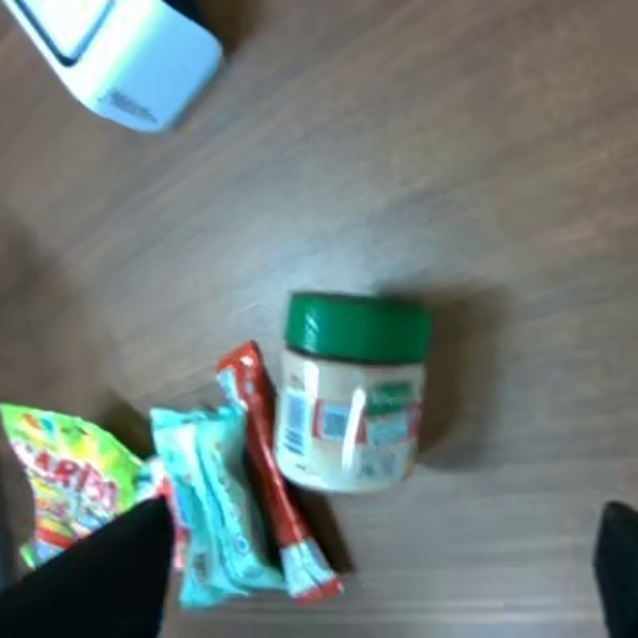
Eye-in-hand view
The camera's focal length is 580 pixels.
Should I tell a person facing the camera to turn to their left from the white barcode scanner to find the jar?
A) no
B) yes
B)
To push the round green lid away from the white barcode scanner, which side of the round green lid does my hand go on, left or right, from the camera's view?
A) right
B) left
B)
